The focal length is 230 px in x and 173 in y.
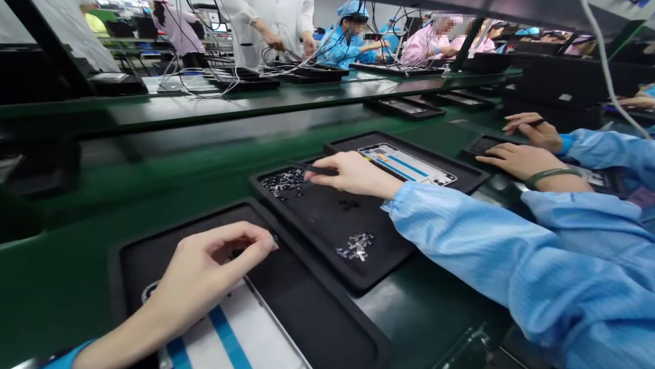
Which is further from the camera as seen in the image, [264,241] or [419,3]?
[419,3]

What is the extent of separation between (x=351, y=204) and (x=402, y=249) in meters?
0.096

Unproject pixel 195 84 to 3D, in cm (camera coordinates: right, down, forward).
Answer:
(-58.0, -57.4, 91.7)

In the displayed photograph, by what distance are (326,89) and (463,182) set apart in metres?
0.945

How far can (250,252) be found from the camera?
0.611ft

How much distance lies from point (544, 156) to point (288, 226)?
17.70 inches

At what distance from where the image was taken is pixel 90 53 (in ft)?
3.104

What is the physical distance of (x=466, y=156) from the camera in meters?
0.474

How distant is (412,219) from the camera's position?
249 millimetres

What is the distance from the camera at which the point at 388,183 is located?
11.07 inches

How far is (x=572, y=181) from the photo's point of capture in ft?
1.085

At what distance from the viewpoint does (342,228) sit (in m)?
0.293

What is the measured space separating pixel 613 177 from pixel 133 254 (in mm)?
770

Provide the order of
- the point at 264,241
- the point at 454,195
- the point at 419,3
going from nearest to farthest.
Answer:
the point at 264,241 → the point at 454,195 → the point at 419,3

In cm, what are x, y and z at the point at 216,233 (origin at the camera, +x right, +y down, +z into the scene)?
(-9.1, 5.1, 19.5)

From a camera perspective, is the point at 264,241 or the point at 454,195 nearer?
the point at 264,241

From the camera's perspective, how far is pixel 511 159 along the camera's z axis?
0.415 meters

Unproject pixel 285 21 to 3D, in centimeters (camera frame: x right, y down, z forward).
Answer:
(-24.3, -125.2, 115.2)

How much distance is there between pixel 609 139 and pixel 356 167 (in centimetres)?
53.4

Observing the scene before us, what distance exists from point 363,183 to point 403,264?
12.6 centimetres

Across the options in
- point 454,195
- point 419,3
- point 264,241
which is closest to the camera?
point 264,241

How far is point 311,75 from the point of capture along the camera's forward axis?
0.975 m
